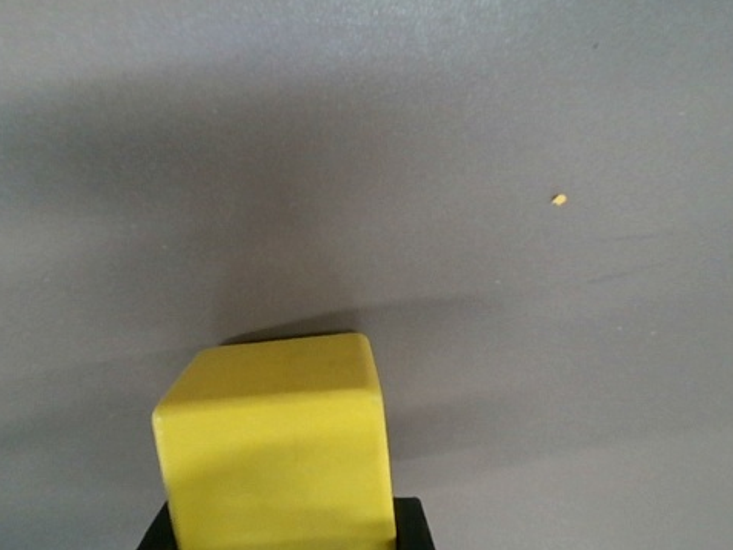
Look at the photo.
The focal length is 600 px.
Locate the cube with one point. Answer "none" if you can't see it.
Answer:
275,469
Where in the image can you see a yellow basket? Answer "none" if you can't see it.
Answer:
none
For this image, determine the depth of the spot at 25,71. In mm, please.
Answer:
142
